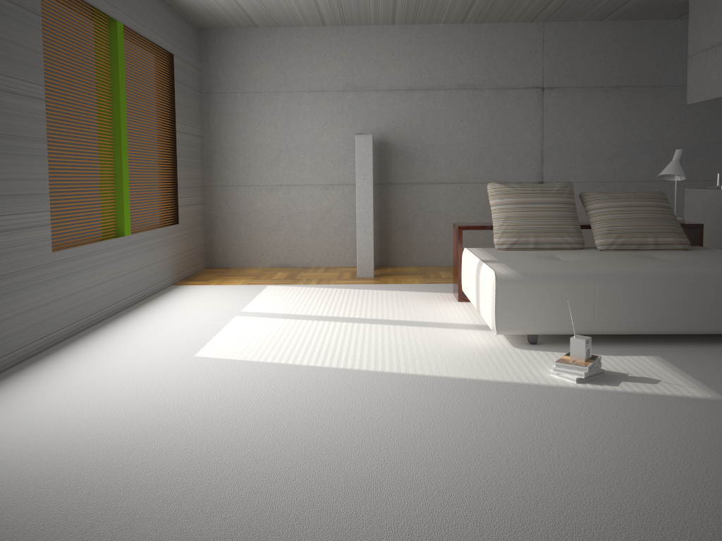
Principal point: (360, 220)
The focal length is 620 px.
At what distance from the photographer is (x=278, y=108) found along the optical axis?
8157mm

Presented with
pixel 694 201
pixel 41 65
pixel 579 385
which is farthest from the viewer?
pixel 694 201

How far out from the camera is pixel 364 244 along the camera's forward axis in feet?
23.9

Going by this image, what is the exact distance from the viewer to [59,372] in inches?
150

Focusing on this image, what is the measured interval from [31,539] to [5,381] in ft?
6.28

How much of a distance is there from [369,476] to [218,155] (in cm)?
638

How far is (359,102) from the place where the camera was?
8121 millimetres

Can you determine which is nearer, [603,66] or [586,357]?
[586,357]

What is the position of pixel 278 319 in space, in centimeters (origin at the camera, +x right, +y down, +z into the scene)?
(-69, 82, 520)

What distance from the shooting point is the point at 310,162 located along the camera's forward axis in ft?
26.9

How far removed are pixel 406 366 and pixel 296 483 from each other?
5.13 feet

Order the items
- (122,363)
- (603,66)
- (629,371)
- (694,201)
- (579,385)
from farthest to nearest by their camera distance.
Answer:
(603,66)
(694,201)
(122,363)
(629,371)
(579,385)

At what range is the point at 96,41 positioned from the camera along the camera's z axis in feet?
17.4

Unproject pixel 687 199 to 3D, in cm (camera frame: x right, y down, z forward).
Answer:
(373, -25, 712)

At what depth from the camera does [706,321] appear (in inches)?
165

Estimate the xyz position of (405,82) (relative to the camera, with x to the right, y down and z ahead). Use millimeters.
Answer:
(572, -1800, 8087)

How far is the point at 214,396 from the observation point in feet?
11.0

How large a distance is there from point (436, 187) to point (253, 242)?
2528mm

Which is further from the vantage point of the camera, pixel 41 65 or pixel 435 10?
pixel 435 10

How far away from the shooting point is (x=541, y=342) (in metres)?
4.38

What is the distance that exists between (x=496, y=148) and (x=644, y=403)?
17.3 feet

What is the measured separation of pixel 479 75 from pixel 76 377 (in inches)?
240
